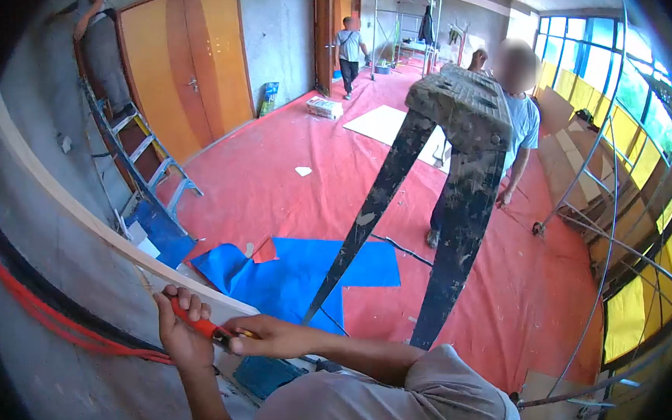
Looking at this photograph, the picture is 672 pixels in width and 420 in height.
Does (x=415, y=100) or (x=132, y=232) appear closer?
(x=415, y=100)

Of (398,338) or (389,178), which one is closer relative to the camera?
(389,178)

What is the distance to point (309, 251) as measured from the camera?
1793 mm

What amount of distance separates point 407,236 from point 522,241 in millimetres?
1343

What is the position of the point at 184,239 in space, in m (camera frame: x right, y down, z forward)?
(-1.391, 0.264, 1.840)

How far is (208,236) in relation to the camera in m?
1.883

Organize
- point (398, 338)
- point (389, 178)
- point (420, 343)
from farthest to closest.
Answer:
point (398, 338)
point (420, 343)
point (389, 178)

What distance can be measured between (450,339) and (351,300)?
771 mm

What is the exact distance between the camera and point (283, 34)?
2952 mm

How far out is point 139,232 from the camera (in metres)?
1.595

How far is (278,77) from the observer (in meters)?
3.287

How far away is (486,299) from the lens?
4.844 feet

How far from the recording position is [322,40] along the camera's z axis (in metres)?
3.294

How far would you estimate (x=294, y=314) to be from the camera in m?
1.396

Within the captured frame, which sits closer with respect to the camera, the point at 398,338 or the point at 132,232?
the point at 398,338

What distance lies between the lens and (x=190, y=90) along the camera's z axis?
7.275 feet

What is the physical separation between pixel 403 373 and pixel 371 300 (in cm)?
125.8

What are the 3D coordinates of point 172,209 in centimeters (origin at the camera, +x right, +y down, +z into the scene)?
(-143.2, -1.5, 170.5)

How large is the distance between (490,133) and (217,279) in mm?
1805

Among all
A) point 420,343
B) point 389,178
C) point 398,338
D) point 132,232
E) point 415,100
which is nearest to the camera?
point 415,100

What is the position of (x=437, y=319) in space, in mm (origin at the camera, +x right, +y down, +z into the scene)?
(267, 285, 527)

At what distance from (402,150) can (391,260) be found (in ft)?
5.050

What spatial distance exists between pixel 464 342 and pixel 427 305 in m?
1.241
